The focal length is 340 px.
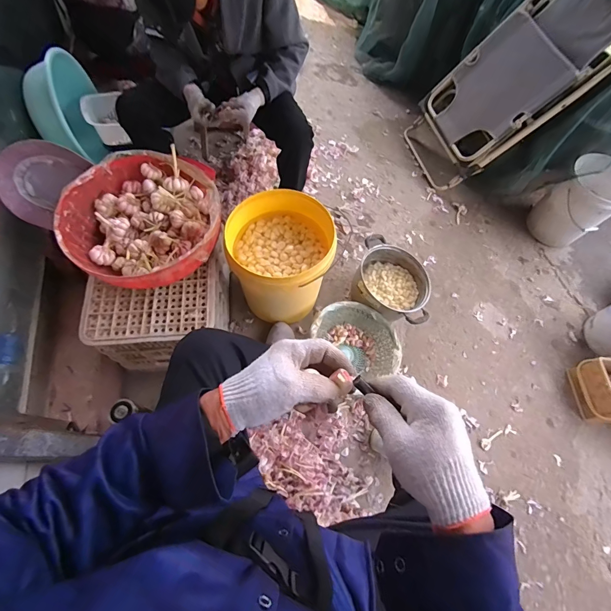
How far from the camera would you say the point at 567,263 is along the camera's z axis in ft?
7.290

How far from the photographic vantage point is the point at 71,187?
100.7 cm

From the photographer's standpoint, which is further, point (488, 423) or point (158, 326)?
point (488, 423)

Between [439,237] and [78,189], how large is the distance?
5.533 feet

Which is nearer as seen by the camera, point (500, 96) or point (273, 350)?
point (273, 350)

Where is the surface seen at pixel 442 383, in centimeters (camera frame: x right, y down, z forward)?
(57.7, 32.9, 144.3)

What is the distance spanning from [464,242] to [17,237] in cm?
209.9

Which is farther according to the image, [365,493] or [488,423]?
[488,423]

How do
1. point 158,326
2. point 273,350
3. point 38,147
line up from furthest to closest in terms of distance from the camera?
point 38,147
point 158,326
point 273,350

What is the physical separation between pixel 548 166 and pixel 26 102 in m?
2.534

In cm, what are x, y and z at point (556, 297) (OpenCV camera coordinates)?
(144.5, -4.7, 197.8)

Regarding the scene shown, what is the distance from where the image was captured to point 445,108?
2.195 m

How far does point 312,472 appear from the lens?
43.96 inches

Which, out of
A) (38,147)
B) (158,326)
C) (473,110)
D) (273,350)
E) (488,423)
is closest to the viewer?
(273,350)

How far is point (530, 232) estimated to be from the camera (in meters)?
2.283

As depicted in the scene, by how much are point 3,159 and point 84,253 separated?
401mm

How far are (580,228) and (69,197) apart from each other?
8.401ft

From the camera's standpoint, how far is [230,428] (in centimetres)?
38.1

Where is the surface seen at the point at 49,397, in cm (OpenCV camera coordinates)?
(-83.4, 29.9, 112.1)

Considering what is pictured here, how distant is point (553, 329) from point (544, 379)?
342mm

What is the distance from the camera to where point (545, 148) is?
6.054 ft

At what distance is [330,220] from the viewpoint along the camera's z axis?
1062 millimetres

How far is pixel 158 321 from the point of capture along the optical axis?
1.017 meters
